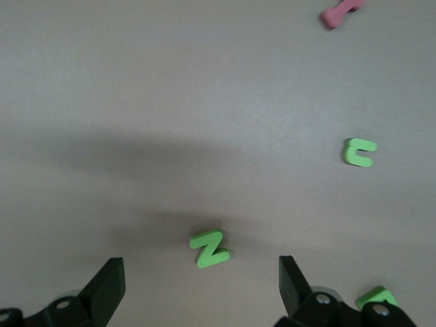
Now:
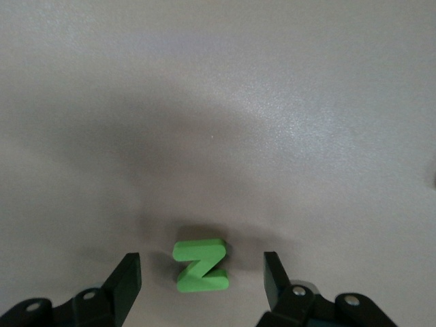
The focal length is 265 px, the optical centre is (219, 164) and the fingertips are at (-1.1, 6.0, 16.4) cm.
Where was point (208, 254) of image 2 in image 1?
[212, 239]
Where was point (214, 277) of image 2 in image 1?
[219, 253]
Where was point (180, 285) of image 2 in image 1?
[200, 264]
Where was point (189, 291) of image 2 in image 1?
[206, 266]
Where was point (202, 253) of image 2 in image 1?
[208, 239]
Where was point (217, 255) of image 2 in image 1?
[217, 238]
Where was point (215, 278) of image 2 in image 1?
[220, 254]
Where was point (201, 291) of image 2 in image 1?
[213, 264]
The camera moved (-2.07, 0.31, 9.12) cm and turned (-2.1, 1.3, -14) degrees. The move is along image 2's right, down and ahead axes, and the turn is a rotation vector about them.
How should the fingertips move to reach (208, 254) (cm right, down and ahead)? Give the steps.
In image 1: (212, 239)
Lens distortion: small
Without the rotation = (212, 239) rotated by (2.1, -1.3, 14) degrees = (190, 224)
Shift in y = 224 - 254 = -30 px
Pixels from centre = 224 - 164 = 60 px
Depth = (focal length × move down - pixels from centre × move ahead) / shift = (265 × 0.31 - 60 × 9.12) / (-30) = (82.15 - 547.2) / (-30) = -465.05 / (-30) = 15.5 cm
Right of the camera = (x - centre x) × depth / focal length = (208 - 219) × 15.5 / 265 = -0.6 cm
Down from the camera = (y - centre y) × depth / focal length = (254 - 164) × 15.5 / 265 = 5.3 cm
From the fingertips = (right, down, depth) - fingertips = (-0.6, 5.3, 15.5) - (-1.1, 6.0, 16.4) = (0.5, -0.7, -0.9) cm
Between the fingers? yes
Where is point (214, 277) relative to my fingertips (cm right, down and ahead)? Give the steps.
In image 1: (219, 253)
Lens distortion: small
Without the rotation = (219, 253) rotated by (2.1, -1.3, 14) degrees = (193, 239)
Shift in y = 239 - 277 = -38 px
Pixels from centre = 239 - 164 = 75 px
Depth = (focal length × move down - pixels from centre × move ahead) / shift = (265 × 0.31 - 75 × 9.12) / (-38) = (82.15 - 684) / (-38) = -601.85 / (-38) = 15.8 cm
Right of the camera = (x - centre x) × depth / focal length = (214 - 219) × 15.8 / 265 = -0.3 cm
Down from the camera = (y - centre y) × depth / focal length = (277 - 164) × 15.8 / 265 = 6.7 cm
From the fingertips = (right, down, depth) - fingertips = (-0.3, 6.7, 15.8) - (-1.1, 6.0, 16.4) = (0.8, 0.7, -0.6) cm
Between the fingers? yes
